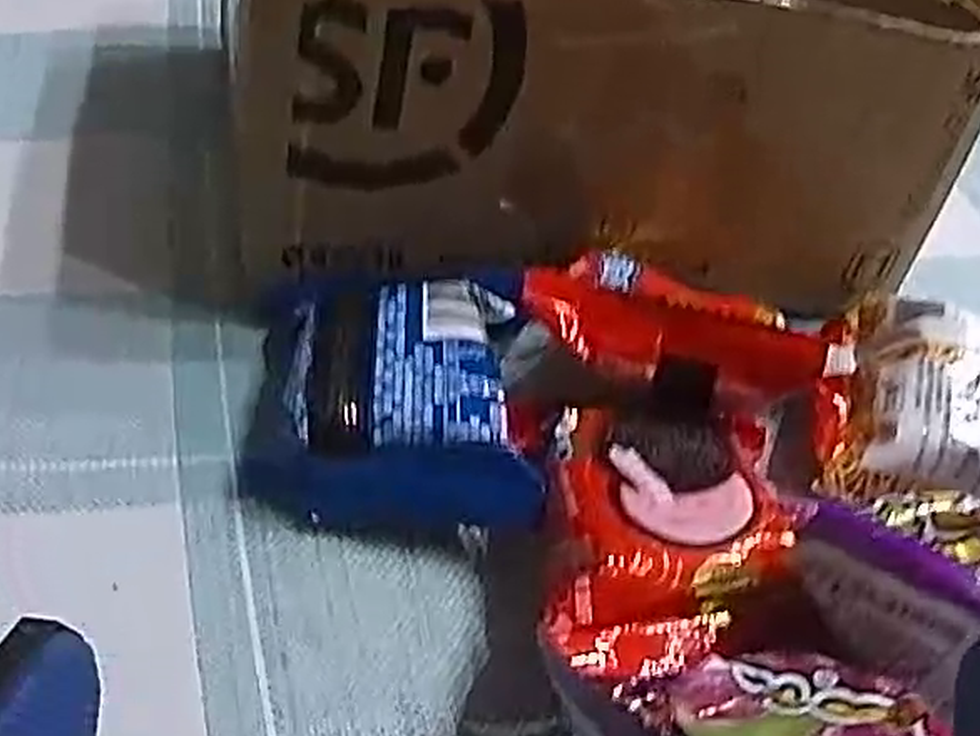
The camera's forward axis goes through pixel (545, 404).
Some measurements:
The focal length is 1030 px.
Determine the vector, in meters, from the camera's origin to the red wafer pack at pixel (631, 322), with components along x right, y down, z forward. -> (0.023, -0.002, 0.224)
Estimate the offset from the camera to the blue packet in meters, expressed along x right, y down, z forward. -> (-0.030, 0.018, 0.213)
